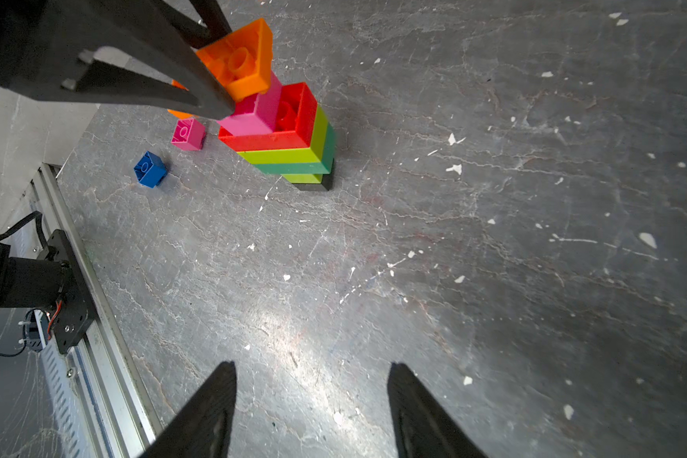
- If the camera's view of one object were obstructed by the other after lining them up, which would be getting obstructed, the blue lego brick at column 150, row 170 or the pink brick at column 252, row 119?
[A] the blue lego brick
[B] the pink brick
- A
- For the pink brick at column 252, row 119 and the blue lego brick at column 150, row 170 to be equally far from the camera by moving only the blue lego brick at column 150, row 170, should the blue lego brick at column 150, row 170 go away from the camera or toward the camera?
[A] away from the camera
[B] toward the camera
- B
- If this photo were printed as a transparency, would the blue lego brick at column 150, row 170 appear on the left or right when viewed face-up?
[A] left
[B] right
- A
